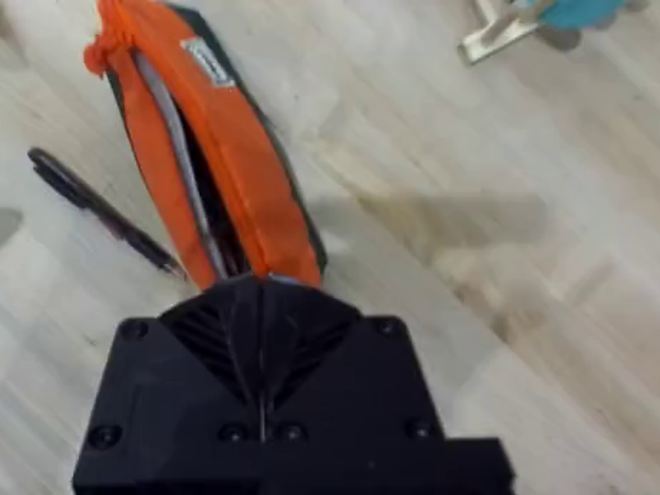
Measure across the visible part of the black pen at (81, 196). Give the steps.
True size ~ 14.0 cm
Opposite edges: (28, 152), (179, 277)
Size in pixels = sqrt((179 - 28)**2 + (277 - 152)**2) = 196 px
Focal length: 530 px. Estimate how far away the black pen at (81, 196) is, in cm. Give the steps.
Depth = focal length * true size / size in pixels = 530 * 14.0 / 196 = 37.9 cm
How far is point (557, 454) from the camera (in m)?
0.37
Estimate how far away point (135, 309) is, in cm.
38.7
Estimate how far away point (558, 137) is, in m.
0.35
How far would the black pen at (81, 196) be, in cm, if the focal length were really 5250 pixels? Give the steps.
Depth = focal length * true size / size in pixels = 5250 * 14.0 / 196 = 375.0 cm
